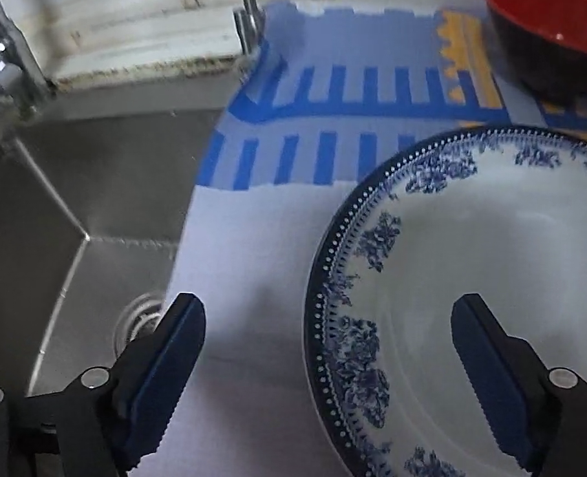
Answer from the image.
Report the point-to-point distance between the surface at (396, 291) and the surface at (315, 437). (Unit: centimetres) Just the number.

6.7

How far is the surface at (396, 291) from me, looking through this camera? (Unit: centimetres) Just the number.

15.7

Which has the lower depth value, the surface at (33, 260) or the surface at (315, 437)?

surface at (315, 437)

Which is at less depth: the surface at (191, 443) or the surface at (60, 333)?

surface at (191, 443)

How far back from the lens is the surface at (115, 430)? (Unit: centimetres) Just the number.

6.8

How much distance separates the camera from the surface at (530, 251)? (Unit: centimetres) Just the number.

16.1

